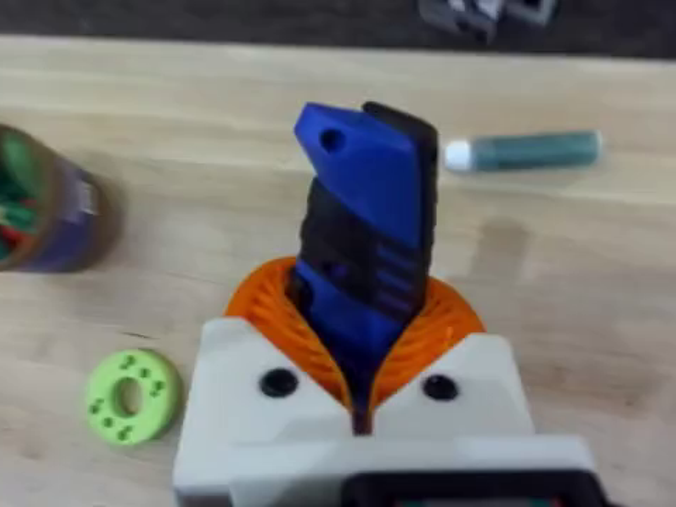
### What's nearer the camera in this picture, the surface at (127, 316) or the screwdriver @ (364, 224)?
the screwdriver @ (364, 224)

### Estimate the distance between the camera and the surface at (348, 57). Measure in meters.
0.538 meters

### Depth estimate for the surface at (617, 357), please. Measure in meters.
0.446 meters

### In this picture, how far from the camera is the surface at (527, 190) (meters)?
0.483 meters

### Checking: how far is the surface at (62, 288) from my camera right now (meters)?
0.552 meters

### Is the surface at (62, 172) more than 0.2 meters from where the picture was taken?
yes

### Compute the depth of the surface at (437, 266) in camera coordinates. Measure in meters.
0.487 meters

